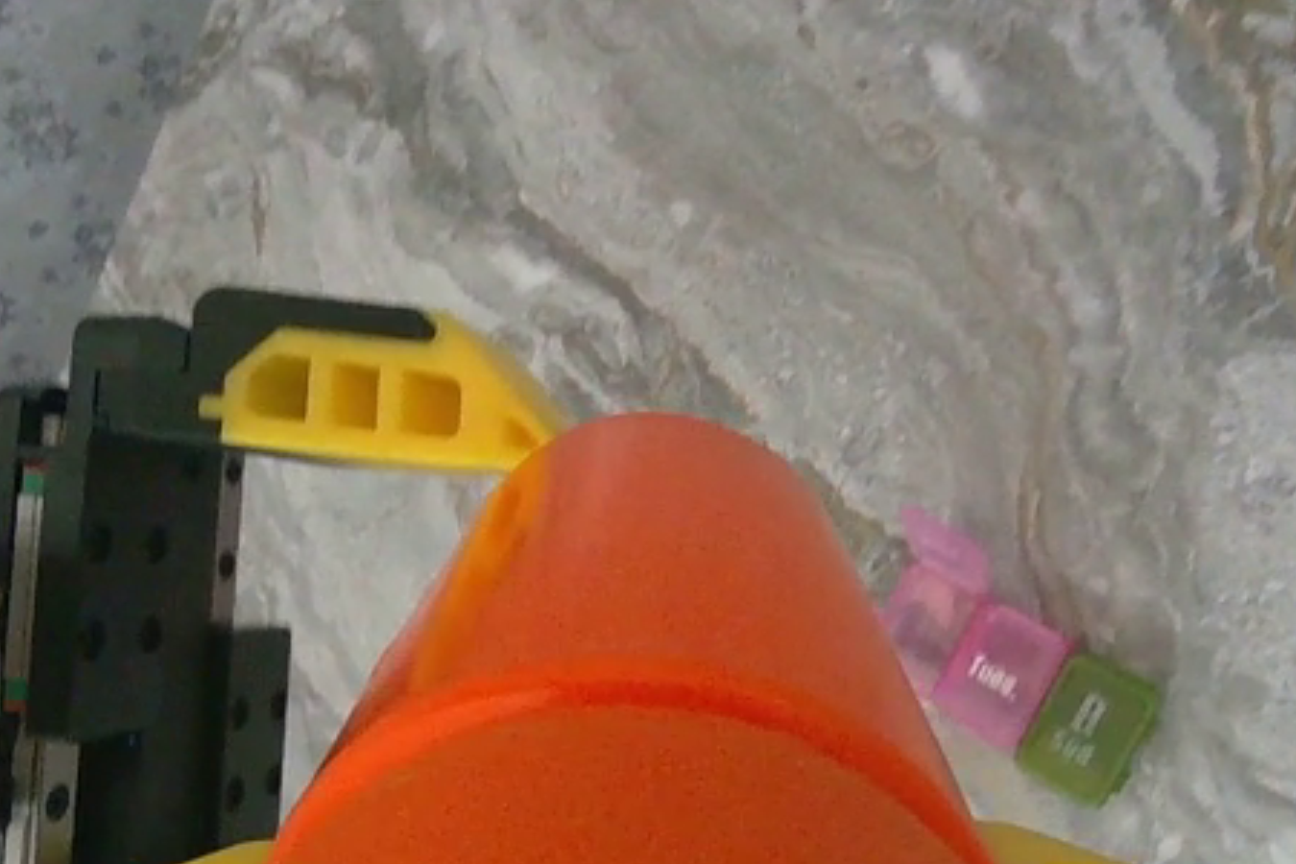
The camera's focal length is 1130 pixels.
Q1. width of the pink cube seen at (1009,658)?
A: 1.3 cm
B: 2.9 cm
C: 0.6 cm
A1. B: 2.9 cm

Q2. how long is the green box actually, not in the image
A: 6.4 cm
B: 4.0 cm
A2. B: 4.0 cm

